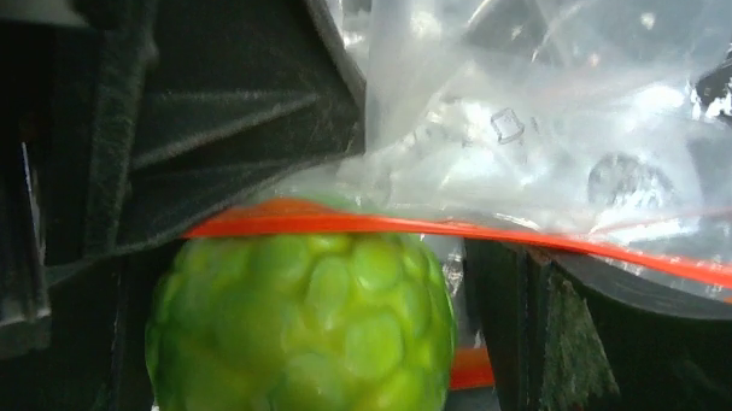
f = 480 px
### lateral delta fingertips to the bumpy lime-green ball
Report lengths in meters. Tell me briefly.
From here, 0.005 m left.

